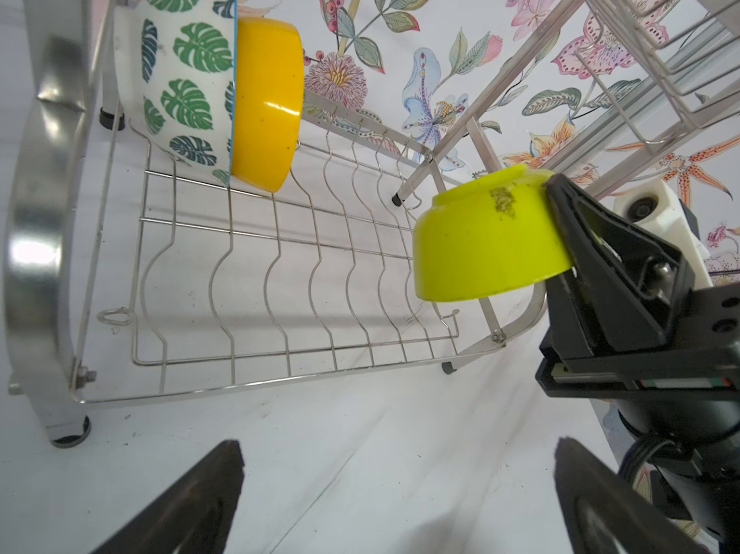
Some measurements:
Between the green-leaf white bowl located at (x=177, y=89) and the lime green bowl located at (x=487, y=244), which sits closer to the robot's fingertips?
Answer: The lime green bowl
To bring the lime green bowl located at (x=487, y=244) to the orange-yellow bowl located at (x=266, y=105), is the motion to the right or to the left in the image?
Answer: Left
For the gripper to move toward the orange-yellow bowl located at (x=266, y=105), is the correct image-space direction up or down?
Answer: Up
